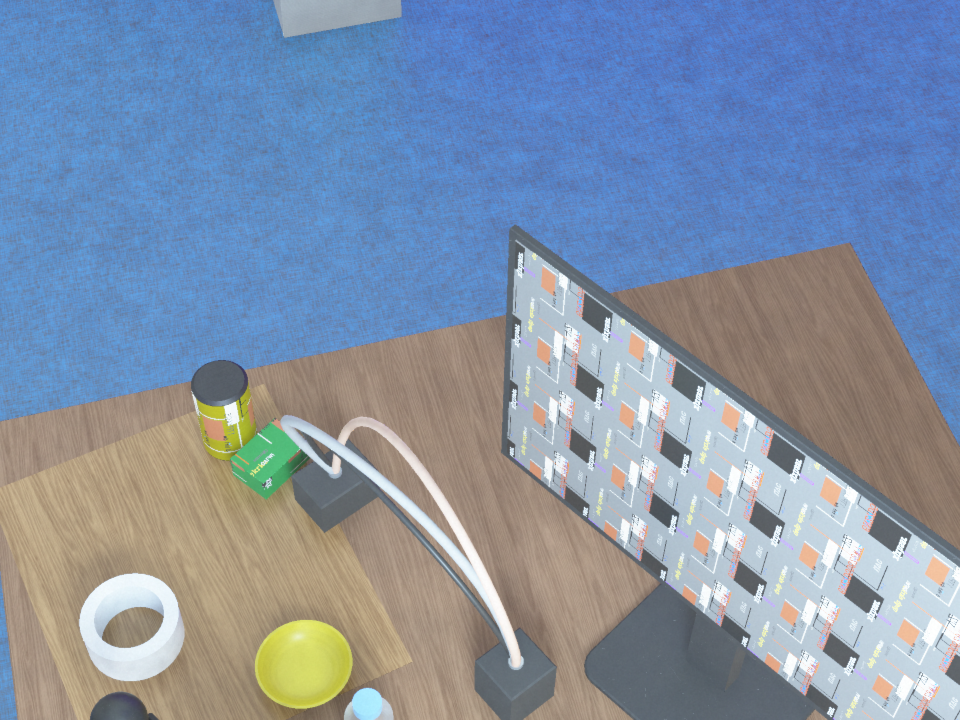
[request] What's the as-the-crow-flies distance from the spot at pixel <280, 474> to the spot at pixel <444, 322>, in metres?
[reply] 1.24m.
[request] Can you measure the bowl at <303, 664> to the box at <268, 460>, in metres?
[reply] 0.25m.
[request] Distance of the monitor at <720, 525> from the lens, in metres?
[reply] 1.56m.
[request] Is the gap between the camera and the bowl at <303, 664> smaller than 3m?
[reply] Yes.
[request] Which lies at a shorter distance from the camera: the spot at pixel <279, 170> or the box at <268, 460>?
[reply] The box at <268, 460>.
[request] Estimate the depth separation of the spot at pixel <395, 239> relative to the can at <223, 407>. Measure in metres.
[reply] 1.39m.
